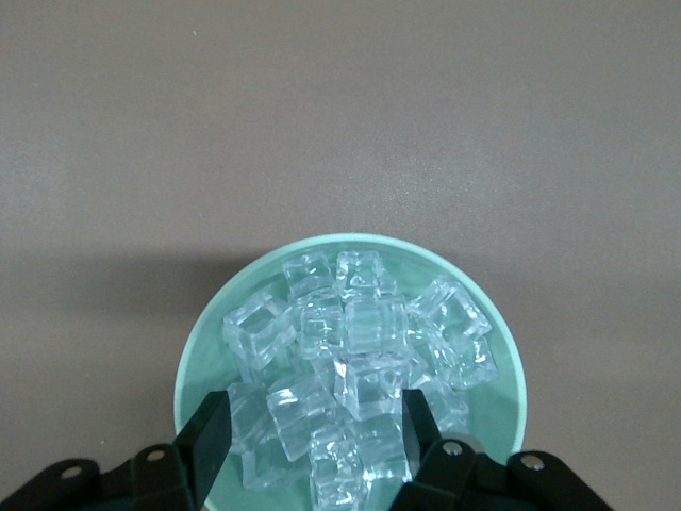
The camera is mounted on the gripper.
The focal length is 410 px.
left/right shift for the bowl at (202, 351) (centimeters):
left 4
